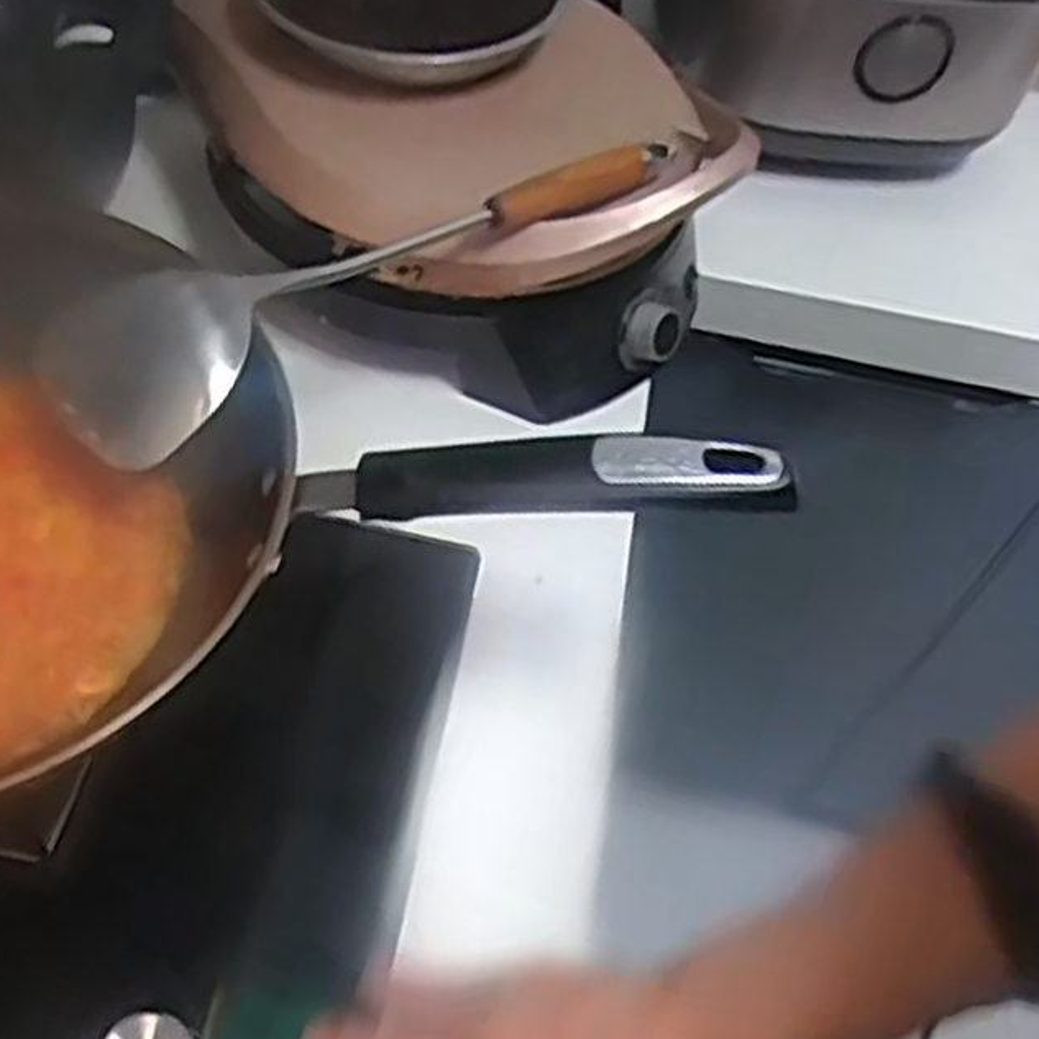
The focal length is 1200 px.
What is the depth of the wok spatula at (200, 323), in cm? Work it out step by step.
Opposite edges: (101, 461), (661, 144)
Actual size ≈ 32.7 cm
Size in pixels = √((661 - 101)² + (461 - 144)²) = 643 px
Distance = focal length × actual size / size in pixels = 1200 × 32.7 / 643 = 61.0 cm
